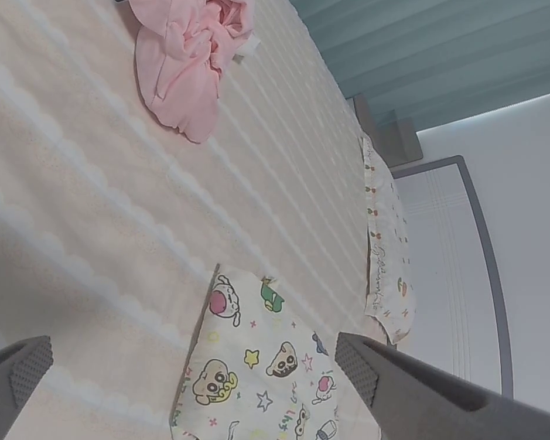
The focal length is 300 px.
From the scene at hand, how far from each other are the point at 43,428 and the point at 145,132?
0.907 feet

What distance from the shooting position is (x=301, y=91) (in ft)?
2.58

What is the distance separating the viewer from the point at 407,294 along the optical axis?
3.357ft

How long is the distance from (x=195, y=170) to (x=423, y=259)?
1258 mm

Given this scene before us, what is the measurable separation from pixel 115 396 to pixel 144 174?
0.661 feet

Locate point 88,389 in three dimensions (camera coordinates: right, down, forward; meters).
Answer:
(-0.131, 0.133, 0.183)

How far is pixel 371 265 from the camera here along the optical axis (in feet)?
3.21

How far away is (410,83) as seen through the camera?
1571mm

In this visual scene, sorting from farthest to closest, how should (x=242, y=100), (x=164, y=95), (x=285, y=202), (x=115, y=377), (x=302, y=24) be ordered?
(x=302, y=24) → (x=285, y=202) → (x=242, y=100) → (x=164, y=95) → (x=115, y=377)

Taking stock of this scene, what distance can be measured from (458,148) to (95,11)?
180.4 cm

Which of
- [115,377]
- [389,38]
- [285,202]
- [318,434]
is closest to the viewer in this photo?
[115,377]

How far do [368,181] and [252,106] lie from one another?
0.80 metres

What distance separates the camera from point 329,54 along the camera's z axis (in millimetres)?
1480

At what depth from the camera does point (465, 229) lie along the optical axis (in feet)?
4.31

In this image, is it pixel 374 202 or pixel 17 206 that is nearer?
pixel 17 206

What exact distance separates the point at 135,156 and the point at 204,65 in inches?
4.56

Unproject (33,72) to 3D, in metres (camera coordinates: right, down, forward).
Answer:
(-0.190, -0.120, 0.175)

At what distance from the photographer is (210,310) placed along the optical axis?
0.31 meters

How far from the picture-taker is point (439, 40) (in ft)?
4.38

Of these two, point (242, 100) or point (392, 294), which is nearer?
point (242, 100)

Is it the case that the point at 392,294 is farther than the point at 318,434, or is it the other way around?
the point at 392,294

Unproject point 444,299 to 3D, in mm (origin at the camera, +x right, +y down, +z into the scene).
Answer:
(691, 320, 1187)

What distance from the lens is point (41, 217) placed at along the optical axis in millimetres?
174
